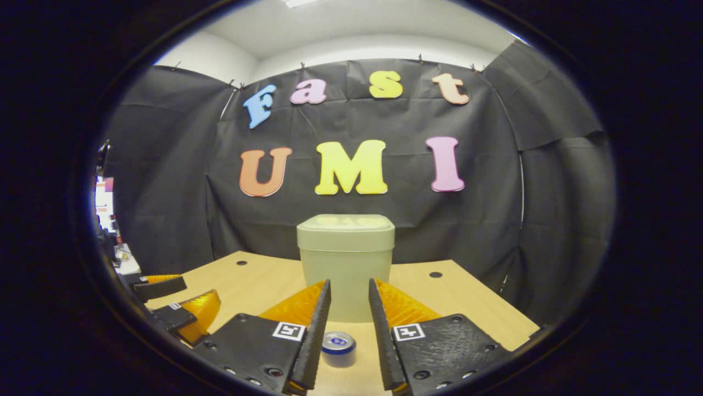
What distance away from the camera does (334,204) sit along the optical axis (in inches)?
33.46

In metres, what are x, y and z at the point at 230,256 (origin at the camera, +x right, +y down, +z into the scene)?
(-0.674, 0.325, 0.740)

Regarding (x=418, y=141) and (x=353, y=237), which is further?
(x=418, y=141)

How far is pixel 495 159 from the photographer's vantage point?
65.0cm

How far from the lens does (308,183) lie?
2.813 feet

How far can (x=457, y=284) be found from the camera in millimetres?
505

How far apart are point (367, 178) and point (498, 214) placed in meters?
0.72

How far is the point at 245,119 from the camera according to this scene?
0.86 metres

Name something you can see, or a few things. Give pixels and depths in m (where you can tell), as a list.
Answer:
- bin (346, 275): 0.337 m
- blue can (339, 348)

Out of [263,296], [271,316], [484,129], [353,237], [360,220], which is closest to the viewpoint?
[271,316]

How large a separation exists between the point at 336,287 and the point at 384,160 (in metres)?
0.68

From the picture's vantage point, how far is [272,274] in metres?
0.62

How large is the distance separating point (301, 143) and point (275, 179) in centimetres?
25.9

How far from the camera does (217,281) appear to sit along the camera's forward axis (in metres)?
0.47

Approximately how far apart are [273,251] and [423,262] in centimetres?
77.7

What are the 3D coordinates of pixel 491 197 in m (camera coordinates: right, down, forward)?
(0.685, -0.039, 0.670)

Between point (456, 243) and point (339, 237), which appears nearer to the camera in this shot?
point (339, 237)

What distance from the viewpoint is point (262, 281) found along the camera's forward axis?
0.55m
